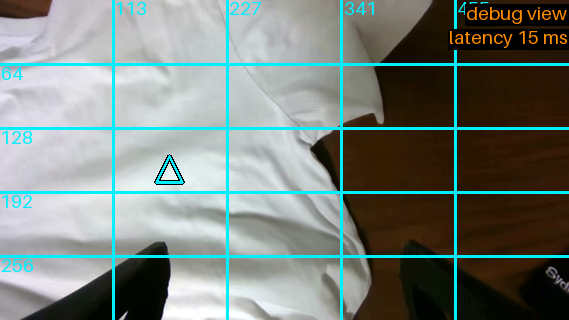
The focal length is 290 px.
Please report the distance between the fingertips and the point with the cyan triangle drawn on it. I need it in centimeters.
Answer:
20.5
